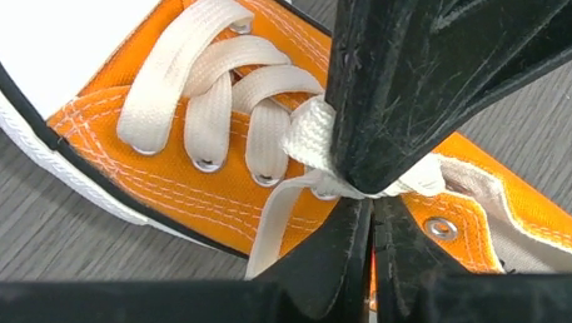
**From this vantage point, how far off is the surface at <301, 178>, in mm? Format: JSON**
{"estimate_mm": 140}

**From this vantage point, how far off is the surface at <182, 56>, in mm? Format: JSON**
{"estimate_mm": 144}

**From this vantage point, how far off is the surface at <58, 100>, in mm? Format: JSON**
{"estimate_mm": 155}

